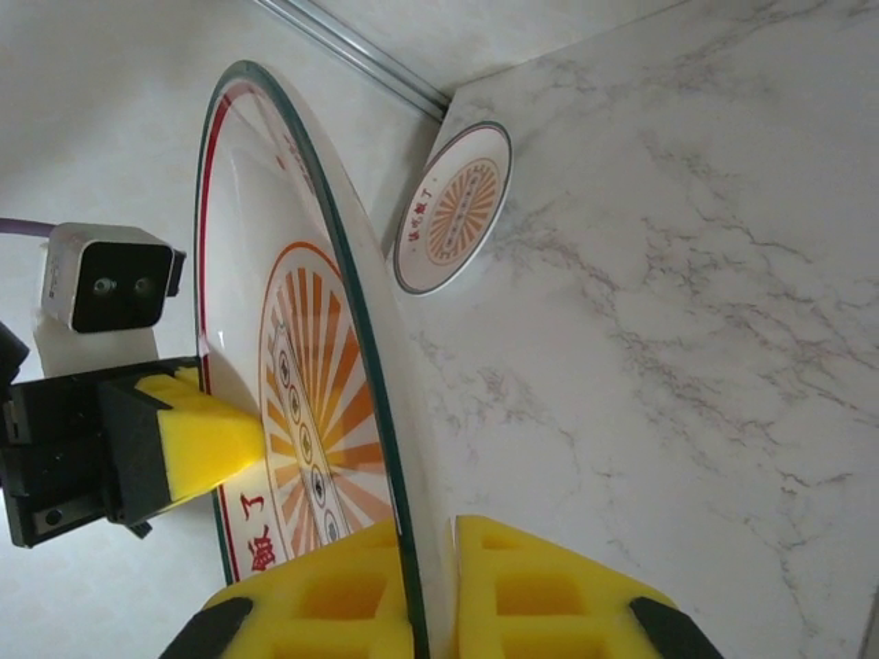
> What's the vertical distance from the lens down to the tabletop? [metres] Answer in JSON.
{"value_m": 0.286}
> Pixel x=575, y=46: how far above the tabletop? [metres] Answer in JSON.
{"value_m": 0.000}
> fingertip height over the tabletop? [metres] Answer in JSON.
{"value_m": 0.226}
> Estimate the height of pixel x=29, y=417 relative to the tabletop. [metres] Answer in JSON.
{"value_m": 0.293}
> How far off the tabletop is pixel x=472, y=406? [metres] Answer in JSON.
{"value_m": 0.000}
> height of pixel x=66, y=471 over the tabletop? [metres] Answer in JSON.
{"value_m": 0.274}
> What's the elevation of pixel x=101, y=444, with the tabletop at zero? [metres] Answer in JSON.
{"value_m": 0.266}
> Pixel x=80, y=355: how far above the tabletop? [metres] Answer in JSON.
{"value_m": 0.285}
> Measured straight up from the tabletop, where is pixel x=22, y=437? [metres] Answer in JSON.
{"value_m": 0.293}
